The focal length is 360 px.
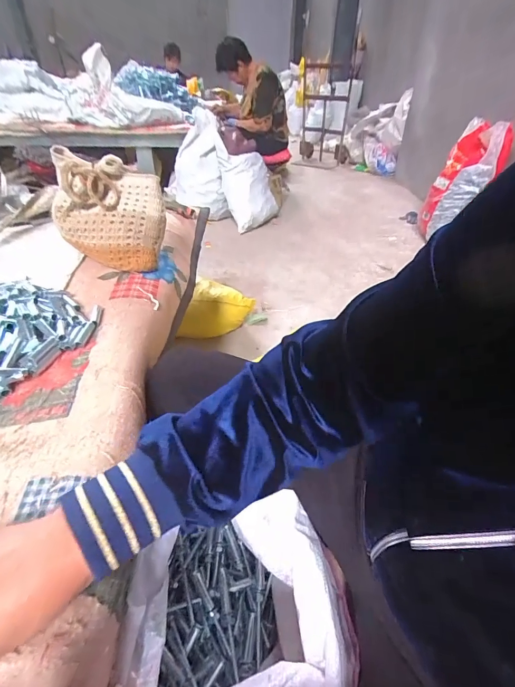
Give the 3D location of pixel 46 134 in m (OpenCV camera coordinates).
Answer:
(-1.210, -1.195, 2.049)

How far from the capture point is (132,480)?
253 mm

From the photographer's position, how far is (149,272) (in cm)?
62.9

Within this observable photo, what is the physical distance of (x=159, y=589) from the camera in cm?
37.5

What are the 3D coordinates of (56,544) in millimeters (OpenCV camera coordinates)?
(-130, 130, 230)

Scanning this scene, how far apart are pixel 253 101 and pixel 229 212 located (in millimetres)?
783

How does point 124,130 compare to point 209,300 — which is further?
point 124,130

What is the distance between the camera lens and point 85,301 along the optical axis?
55.5 centimetres

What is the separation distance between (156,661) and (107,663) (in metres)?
0.088

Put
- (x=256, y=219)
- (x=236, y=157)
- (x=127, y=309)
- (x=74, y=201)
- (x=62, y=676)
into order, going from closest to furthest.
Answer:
(x=62, y=676)
(x=127, y=309)
(x=74, y=201)
(x=236, y=157)
(x=256, y=219)

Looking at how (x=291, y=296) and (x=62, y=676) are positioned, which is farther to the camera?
(x=291, y=296)

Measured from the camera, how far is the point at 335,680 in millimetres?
277

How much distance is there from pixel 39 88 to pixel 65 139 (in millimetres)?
376

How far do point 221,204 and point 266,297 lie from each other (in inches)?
39.02

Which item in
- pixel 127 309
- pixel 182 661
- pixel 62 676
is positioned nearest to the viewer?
pixel 62 676

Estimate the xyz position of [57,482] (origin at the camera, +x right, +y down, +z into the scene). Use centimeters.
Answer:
(-17.5, 12.1, 31.3)

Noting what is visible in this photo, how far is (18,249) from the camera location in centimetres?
72.3

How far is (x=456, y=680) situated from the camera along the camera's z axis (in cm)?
22.7

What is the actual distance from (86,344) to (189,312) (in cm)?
81.6

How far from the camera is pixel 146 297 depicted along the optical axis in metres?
0.565

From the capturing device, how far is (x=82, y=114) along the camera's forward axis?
205.7cm

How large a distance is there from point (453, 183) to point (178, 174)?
5.070 ft

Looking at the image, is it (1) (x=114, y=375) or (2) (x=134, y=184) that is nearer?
(1) (x=114, y=375)
